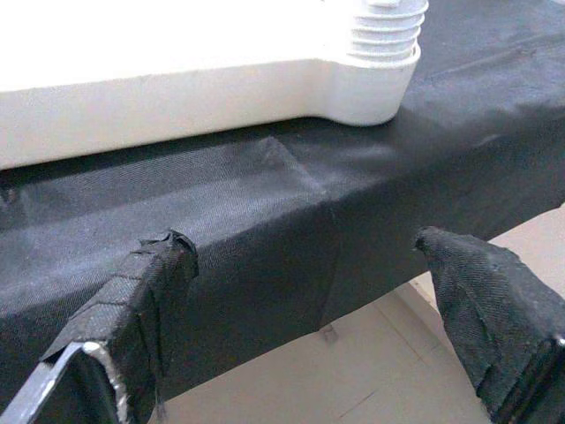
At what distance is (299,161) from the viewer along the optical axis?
211 millimetres

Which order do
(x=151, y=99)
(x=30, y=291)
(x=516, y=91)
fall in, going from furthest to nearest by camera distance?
(x=516, y=91), (x=151, y=99), (x=30, y=291)

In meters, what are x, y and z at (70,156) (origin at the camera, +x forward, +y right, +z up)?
(0.194, -0.116, 0.031)

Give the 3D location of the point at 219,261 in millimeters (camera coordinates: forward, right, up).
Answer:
(172, -31, -23)

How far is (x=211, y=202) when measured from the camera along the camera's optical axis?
0.605 feet

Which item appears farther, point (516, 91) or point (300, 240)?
point (516, 91)

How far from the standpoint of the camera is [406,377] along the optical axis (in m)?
0.77

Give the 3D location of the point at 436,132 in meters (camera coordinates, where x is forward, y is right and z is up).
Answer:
(0.232, 0.100, 0.053)

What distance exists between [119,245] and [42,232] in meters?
0.04

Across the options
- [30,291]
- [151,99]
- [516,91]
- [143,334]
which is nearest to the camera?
[143,334]

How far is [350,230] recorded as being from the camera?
0.681 feet

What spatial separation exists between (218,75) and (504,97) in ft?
0.70

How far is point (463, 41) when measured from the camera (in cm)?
32.2

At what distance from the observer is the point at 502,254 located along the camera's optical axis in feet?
0.27

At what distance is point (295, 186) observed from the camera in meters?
0.20

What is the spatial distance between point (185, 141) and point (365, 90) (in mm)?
116

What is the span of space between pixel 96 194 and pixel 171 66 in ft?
0.25

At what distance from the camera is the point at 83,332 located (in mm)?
62

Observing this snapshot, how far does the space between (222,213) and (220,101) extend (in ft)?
0.24

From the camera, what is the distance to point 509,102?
0.26 m

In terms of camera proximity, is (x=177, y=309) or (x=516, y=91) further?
(x=516, y=91)

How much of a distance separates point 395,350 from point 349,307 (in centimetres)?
64.2

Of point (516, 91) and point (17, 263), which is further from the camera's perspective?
point (516, 91)
